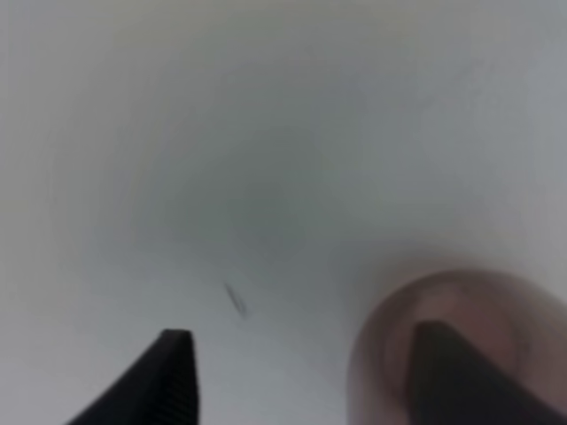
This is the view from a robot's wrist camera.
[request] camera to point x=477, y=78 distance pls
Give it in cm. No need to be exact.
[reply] The camera is 14 centimeters from point x=477, y=78.
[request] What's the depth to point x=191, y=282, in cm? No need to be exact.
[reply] Roughly 15 centimeters from the viewpoint.
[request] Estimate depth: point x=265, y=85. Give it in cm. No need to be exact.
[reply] Around 14 centimeters.
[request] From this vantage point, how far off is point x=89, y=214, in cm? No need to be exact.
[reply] I'd estimate 15 centimeters.
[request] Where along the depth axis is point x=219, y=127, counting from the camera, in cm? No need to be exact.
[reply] Estimated at 14 centimeters.
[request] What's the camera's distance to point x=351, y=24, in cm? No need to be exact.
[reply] Around 14 centimeters.
